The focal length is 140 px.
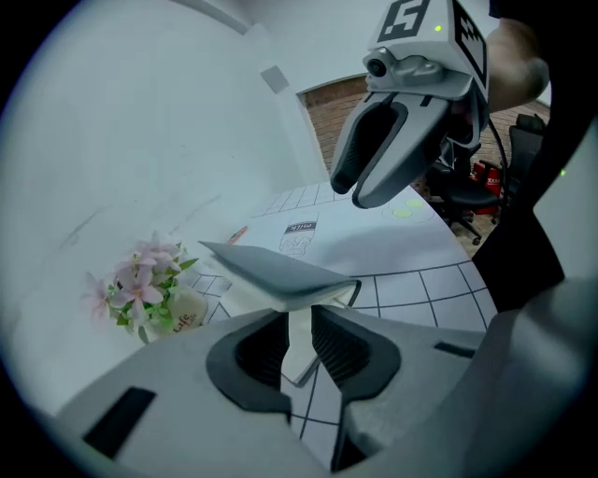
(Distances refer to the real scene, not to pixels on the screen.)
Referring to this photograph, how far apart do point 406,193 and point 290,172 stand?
2.837ft

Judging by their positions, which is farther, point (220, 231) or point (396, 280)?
point (220, 231)

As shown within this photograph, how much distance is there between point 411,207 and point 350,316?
35.1 centimetres

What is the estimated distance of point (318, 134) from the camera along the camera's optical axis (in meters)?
1.230

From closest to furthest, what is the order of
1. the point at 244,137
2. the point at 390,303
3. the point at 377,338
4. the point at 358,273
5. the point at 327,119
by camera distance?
the point at 377,338 → the point at 390,303 → the point at 358,273 → the point at 244,137 → the point at 327,119

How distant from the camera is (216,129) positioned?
43.9cm

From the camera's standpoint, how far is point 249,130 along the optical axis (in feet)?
2.061

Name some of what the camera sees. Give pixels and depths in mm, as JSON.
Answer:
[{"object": "white pages", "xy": [298, 326], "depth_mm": 168}]

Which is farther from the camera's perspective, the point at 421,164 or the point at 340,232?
the point at 340,232

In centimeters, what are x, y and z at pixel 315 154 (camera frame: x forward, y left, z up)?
(119.1, -13.7, 77.0)

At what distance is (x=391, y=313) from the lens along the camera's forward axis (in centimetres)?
14.6

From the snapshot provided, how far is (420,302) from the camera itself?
0.140 metres

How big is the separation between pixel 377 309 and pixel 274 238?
0.292 m

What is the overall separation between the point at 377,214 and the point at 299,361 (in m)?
0.335

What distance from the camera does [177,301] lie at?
183mm

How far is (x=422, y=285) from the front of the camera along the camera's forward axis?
155mm

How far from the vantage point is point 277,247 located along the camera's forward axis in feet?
1.110

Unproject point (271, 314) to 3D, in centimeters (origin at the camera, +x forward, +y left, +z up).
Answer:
(9.4, 2.1, -5.6)
